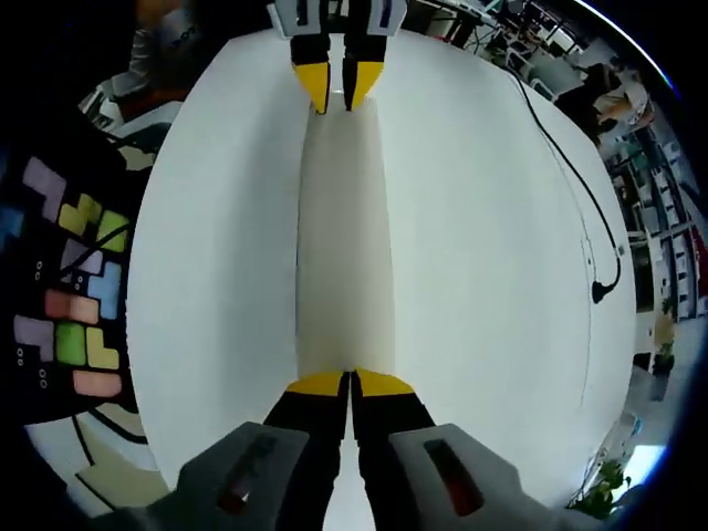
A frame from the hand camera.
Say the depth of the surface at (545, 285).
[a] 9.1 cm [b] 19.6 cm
b
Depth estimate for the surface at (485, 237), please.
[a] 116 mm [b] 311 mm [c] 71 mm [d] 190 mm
d
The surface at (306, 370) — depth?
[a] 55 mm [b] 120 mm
b
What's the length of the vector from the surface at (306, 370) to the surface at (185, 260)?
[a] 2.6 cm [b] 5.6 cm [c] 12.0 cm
c
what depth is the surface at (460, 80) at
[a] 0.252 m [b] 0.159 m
a
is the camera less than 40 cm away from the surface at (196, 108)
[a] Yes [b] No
a
